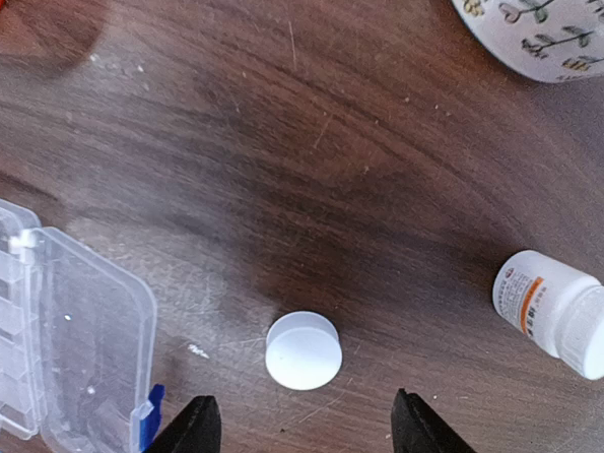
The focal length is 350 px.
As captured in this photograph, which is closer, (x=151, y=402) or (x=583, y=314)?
(x=583, y=314)

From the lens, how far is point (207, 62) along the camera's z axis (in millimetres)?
109

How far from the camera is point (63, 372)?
0.425 feet

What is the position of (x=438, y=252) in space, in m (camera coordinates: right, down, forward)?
(0.053, 0.010, 0.128)

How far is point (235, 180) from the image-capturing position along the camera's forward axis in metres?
0.12

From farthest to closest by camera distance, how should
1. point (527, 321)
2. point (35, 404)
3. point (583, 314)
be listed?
1. point (35, 404)
2. point (527, 321)
3. point (583, 314)

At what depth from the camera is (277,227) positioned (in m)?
0.12

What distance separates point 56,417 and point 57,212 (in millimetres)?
118

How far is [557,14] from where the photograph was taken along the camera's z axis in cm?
6.5

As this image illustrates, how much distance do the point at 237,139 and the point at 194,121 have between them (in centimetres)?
1.7

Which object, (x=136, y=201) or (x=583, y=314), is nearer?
(x=583, y=314)

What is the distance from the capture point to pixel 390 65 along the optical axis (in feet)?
0.37

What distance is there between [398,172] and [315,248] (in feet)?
0.14

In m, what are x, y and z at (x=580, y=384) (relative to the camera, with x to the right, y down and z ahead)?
(0.177, 0.100, 0.153)

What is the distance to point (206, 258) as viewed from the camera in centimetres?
12.3

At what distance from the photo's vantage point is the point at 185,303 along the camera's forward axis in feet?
0.41

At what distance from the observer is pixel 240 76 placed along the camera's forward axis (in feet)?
0.36

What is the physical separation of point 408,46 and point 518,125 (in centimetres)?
5.6

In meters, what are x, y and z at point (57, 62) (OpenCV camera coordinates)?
(-0.099, -0.067, 0.104)

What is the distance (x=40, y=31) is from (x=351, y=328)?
0.18 metres

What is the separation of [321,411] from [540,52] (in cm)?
16.7

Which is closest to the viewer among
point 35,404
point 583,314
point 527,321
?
point 583,314
